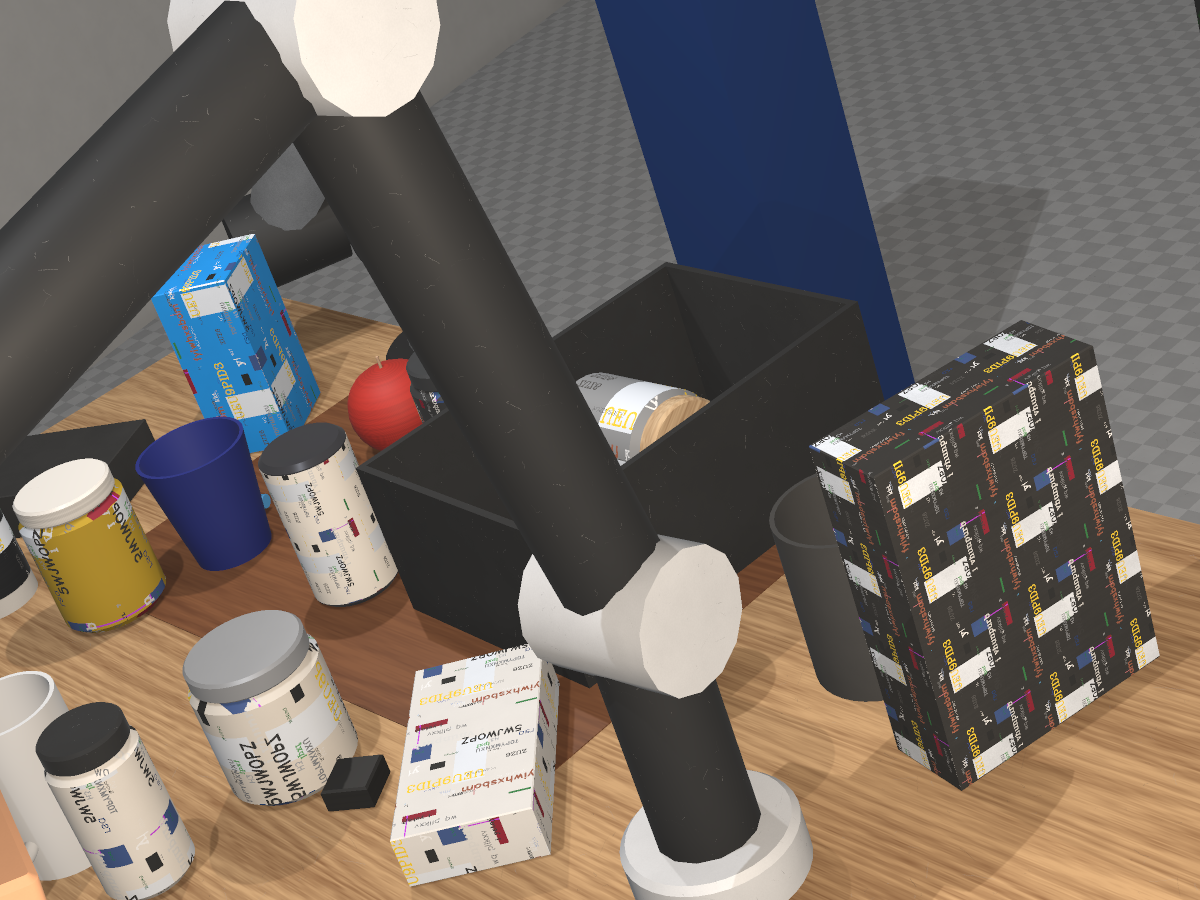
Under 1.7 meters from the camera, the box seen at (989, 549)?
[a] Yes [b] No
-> [a] Yes
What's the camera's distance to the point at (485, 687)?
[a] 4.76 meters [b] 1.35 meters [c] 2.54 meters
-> [b] 1.35 meters
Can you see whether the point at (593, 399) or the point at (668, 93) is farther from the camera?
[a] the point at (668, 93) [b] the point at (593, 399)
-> [a] the point at (668, 93)
